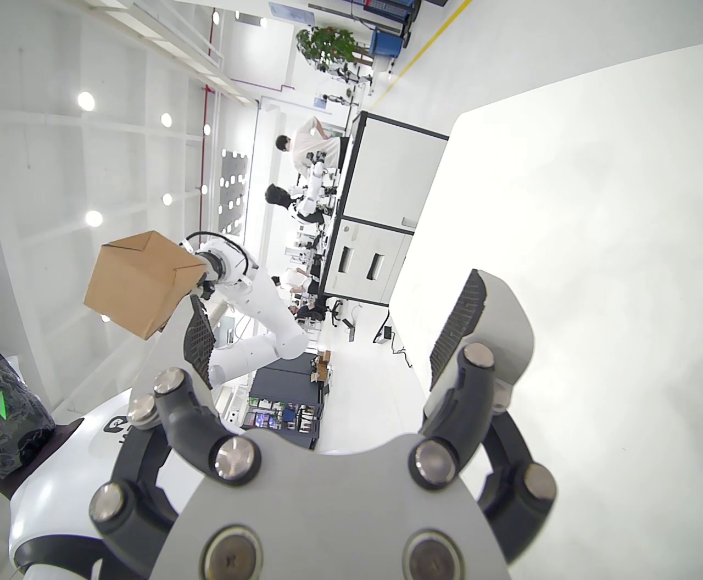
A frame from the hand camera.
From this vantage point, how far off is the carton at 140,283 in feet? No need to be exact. Estimated at 1 foot.
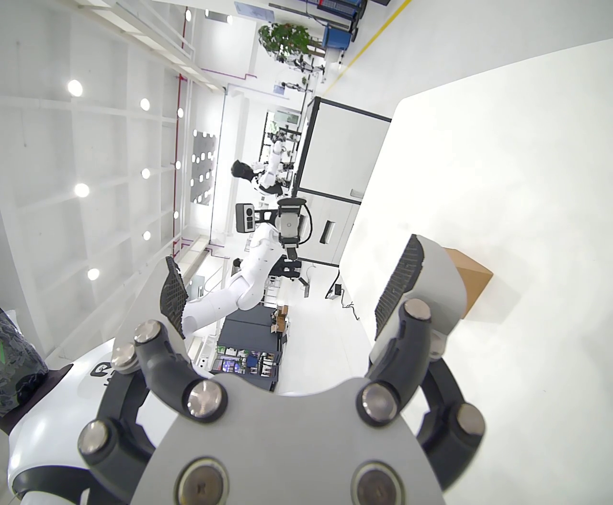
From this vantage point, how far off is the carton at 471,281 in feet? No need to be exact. Estimated at 1 foot.
